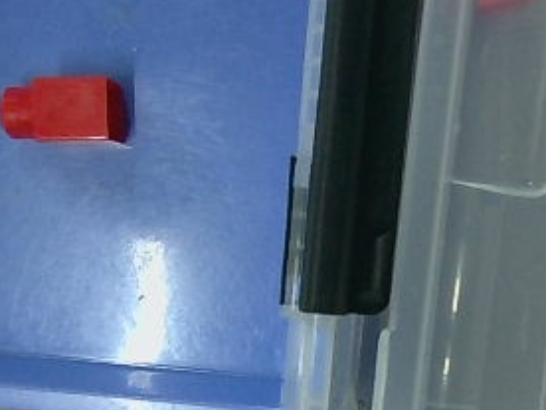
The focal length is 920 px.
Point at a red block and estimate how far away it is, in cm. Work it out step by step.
Location: (66, 109)
Opposite edges: (64, 76), (64, 141)
Span in pixels = 141 − 76 = 65 px
True span ≈ 3.2 cm
Distance from the camera = focal length × true span / span in pixels = 920 × 3.2 / 65 = 45.3 cm
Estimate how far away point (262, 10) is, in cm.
47.3
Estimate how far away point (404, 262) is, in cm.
32.4
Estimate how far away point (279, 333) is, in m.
0.495
